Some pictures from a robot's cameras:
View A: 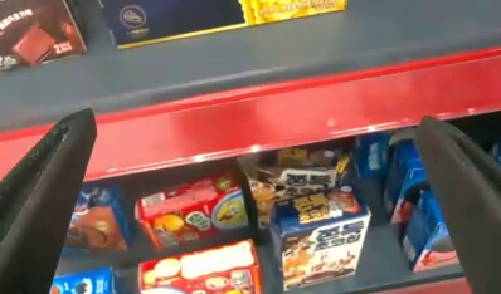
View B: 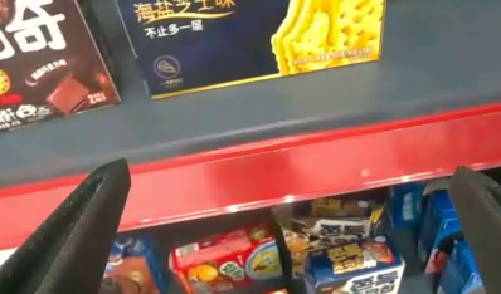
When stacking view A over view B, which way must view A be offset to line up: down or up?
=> down
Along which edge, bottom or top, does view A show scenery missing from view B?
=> bottom
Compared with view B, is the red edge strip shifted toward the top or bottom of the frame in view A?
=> top
